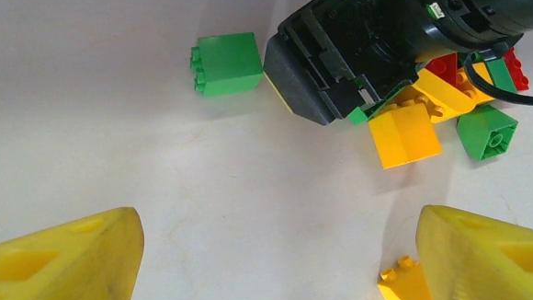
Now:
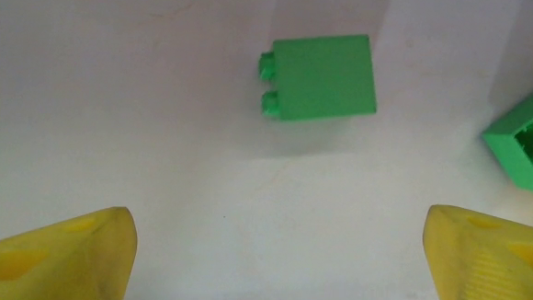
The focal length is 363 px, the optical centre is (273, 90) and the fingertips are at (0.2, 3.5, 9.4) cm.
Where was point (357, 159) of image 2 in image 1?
[254, 117]
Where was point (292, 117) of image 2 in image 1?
[211, 79]
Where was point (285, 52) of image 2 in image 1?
[205, 44]
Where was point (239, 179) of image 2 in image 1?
[177, 135]
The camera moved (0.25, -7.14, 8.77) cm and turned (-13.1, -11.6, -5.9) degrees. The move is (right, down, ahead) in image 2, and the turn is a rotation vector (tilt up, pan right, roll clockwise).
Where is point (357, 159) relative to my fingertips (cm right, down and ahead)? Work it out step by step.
Match in image 1: (254, 117)
Lens distortion: small
Without the rotation = (254, 117) rotated by (13.1, 11.6, 5.9) degrees = (330, 35)
Disparity in y = 35 − 159 = -124 px
Pixels from centre = 35 − 90 = -55 px
Depth = (focal length × move down − pixels from centre × move ahead) / disparity = (363 × (-7.14) − (-55) × 8.77) / (-124) = (-2591.82 − (-482.35)) / (-124) = -2109.47 / (-124) = 17.0 cm
Right of the camera = (x − centre x) × depth / focal length = (357 − 273) × 17.0 / 363 = 3.9 cm
Down from the camera = (y − centre y) × depth / focal length = (159 − 90) × 17.0 / 363 = 3.2 cm
From the fingertips = (right, down, depth) − fingertips = (3.9, 3.2, 17.0) − (0.2, 3.5, 9.4) = (3.7, -0.3, 7.6) cm
Between the fingers? no
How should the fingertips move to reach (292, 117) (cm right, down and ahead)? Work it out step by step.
Match in image 1: (211, 79)
Lens distortion: small
Without the rotation = (211, 79) rotated by (13.1, 11.6, 5.9) degrees = (290, -8)
Disparity in y = -8 − 117 = -125 px
Pixels from centre = -8 − 90 = -98 px
Depth = (focal length × move down − pixels from centre × move ahead) / disparity = (363 × (-7.14) − (-98) × 8.77) / (-125) = (-2591.82 − (-859.46)) / (-125) = -1732.36 / (-125) = 13.9 cm
Right of the camera = (x − centre x) × depth / focal length = (292 − 273) × 13.9 / 363 = 0.7 cm
Down from the camera = (y − centre y) × depth / focal length = (117 − 90) × 13.9 / 363 = 1.0 cm
From the fingertips = (right, down, depth) − fingertips = (0.7, 1.0, 13.9) − (0.2, 3.5, 9.4) = (0.5, -2.5, 4.5) cm
Between the fingers? no
